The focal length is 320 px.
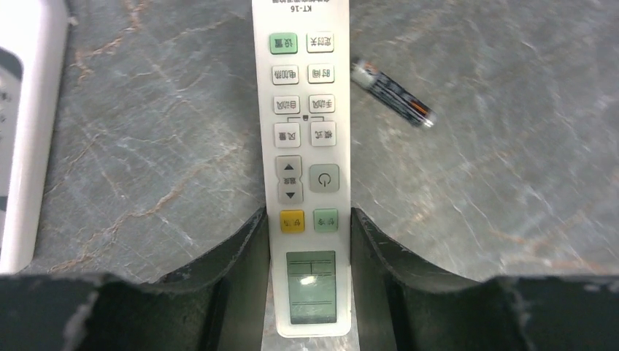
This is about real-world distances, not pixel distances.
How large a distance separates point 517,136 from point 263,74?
12.3 cm

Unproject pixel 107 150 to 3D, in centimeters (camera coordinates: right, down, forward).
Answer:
(-9.6, -1.2, 14.5)

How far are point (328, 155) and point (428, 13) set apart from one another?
0.246ft

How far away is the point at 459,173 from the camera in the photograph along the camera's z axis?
0.154 metres

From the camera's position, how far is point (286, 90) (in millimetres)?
121

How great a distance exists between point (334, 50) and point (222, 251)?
0.081 m

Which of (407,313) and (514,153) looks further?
(514,153)

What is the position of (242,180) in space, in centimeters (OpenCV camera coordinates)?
(-3.5, 0.2, 15.2)

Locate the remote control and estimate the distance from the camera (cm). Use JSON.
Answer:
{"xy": [306, 145], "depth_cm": 12.6}

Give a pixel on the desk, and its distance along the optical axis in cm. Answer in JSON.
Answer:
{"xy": [510, 219], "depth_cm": 16.3}

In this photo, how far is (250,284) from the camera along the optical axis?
0.090 metres

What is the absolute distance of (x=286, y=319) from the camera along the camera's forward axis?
0.145 meters

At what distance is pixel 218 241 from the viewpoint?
0.527 ft

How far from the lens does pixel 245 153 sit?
148 mm

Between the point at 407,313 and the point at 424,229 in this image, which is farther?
the point at 424,229

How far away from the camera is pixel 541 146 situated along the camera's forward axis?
0.152m

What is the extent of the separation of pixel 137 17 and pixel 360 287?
0.456 feet

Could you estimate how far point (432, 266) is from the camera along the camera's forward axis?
3.31 inches
